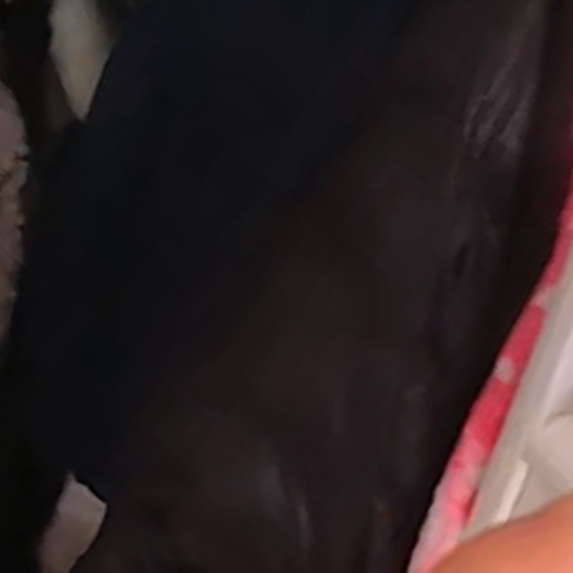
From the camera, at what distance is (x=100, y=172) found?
2.406 feet

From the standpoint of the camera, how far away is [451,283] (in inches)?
15.47

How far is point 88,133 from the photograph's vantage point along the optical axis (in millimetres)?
727

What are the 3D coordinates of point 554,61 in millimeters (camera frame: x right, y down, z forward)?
(106, -91, 381)

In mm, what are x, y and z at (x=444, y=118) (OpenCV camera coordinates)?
(62, -68, 373)

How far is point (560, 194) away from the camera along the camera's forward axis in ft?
1.330

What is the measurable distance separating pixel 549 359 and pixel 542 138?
93mm

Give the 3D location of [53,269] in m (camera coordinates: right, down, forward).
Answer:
(-0.223, -0.017, 0.837)

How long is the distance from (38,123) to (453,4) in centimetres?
59.4

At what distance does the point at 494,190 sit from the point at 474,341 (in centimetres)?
6.9

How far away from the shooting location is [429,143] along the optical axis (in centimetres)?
37.6

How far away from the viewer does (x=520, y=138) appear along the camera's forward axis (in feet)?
1.259

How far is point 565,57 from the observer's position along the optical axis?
0.383 metres

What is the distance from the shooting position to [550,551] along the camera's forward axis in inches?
4.84

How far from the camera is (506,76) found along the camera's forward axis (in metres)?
0.365
